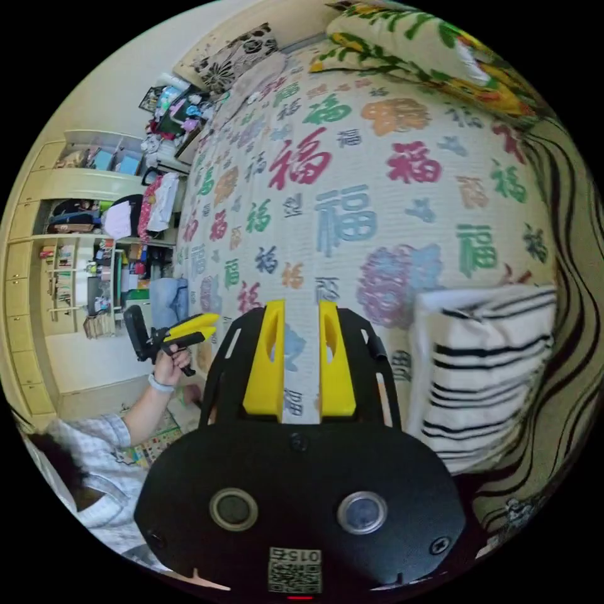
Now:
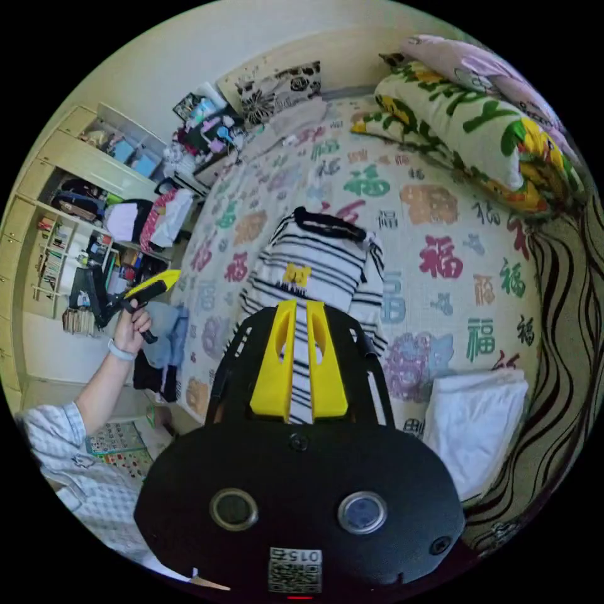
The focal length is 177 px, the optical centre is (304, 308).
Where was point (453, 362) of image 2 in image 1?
[444, 278]
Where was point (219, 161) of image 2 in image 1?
[196, 137]
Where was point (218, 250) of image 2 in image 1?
[202, 216]
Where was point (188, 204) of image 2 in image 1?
[175, 185]
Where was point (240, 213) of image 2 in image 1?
[216, 176]
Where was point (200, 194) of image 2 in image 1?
[184, 173]
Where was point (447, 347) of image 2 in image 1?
[432, 260]
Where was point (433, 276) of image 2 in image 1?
[406, 182]
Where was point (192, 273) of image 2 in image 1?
[185, 244]
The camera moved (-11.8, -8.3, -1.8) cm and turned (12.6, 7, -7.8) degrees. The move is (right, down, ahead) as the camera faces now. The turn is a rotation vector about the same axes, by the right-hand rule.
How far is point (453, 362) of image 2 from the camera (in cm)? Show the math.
Match in image 1: (444, 278)
Lens distortion: too large to triangulate
Estimated depth ≈ 30.7 cm
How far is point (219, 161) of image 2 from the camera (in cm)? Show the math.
Match in image 1: (196, 137)
Lens distortion: too large to triangulate
Estimated depth ≈ 112.1 cm
